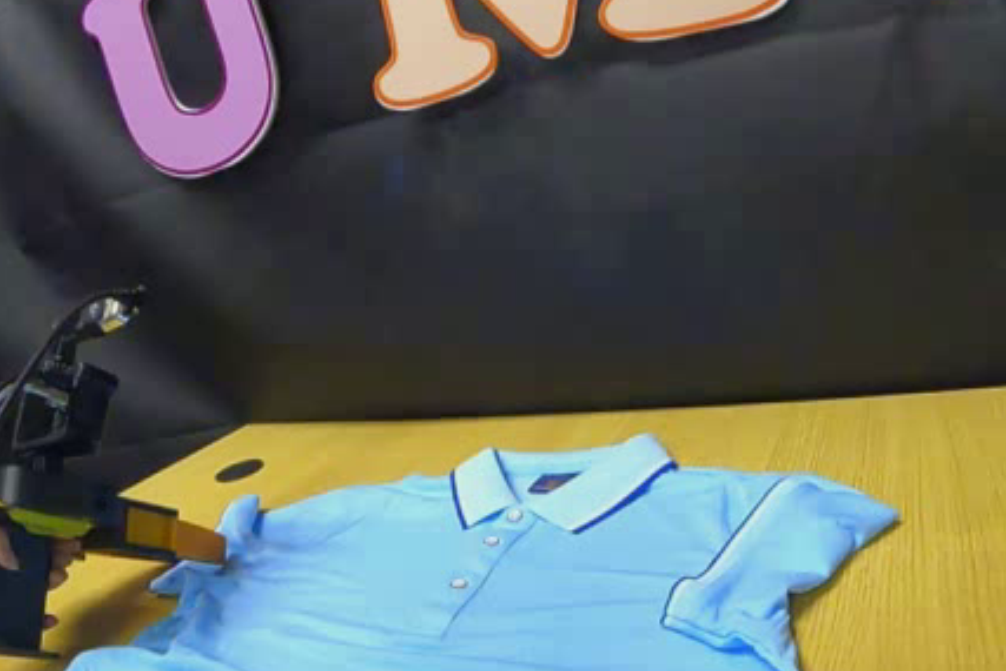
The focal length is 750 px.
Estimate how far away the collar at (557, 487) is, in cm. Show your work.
Real size ≈ 14.8 cm
Opposite edges: (453, 497), (650, 480)
Size in pixels = √((650 − 453)² + (497 − 480)²) = 198 px
Distance = focal length × real size / size in pixels = 750 × 14.8 / 198 = 56.1 cm
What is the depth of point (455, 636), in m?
0.387
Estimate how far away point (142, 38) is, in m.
0.637
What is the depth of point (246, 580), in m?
0.489
